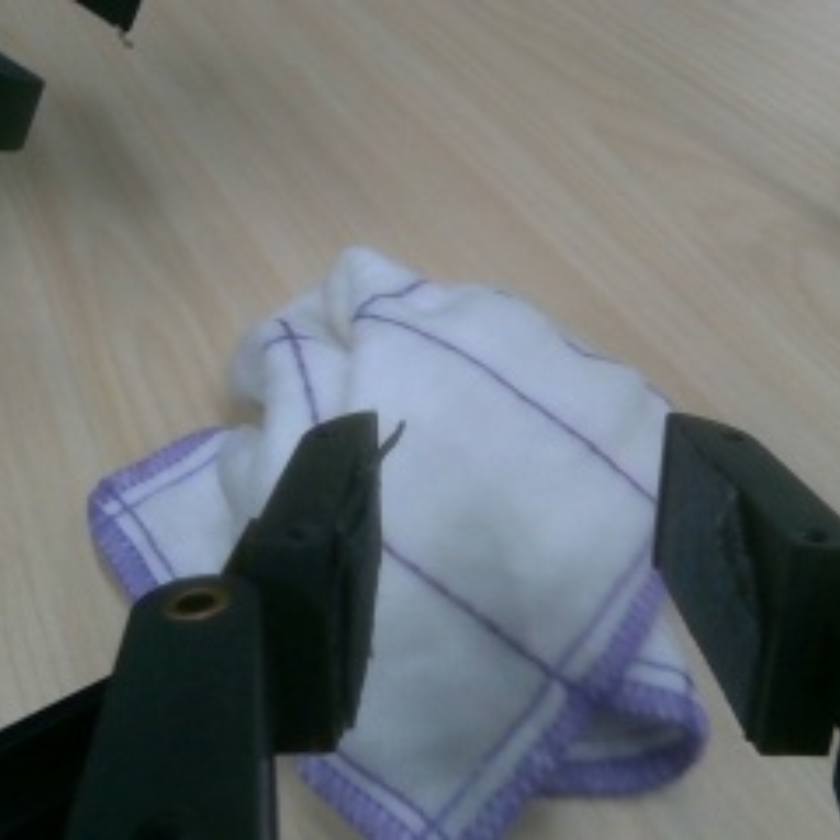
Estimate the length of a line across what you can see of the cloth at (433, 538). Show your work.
True size ≈ 13.8 cm
Endpoints: (242, 347), (675, 780)
Size in pixels = √((675 - 242)² + (780 - 347)²) = 612 px
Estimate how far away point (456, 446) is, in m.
0.150
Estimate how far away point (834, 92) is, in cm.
29.7
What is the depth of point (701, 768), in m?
0.155
